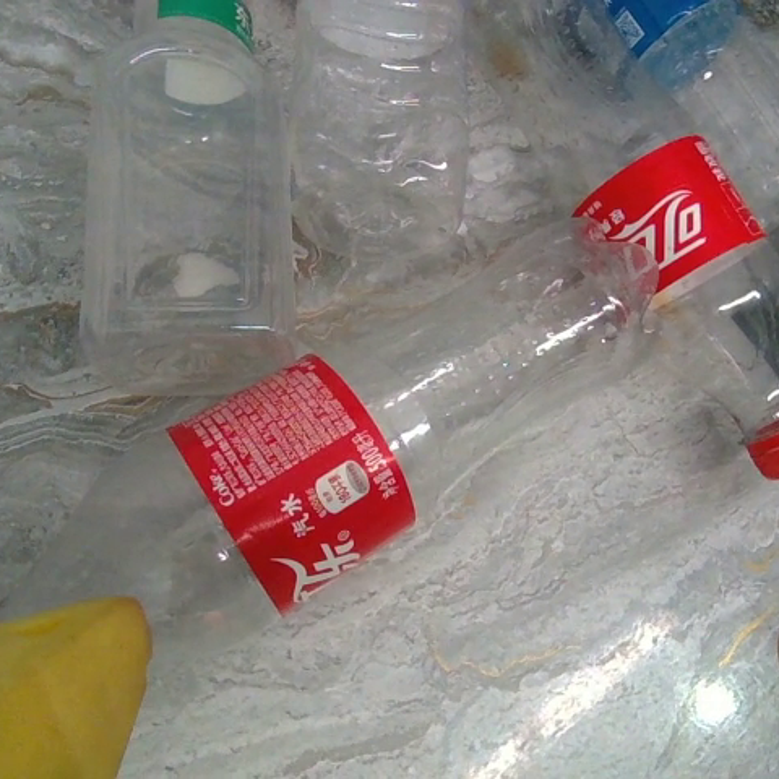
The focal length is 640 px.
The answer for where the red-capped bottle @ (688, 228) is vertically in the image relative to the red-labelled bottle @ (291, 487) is up.
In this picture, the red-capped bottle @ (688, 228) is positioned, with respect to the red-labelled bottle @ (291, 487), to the right.
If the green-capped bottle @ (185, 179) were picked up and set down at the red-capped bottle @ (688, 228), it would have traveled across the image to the right.
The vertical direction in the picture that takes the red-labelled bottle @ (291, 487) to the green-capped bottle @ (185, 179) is up.
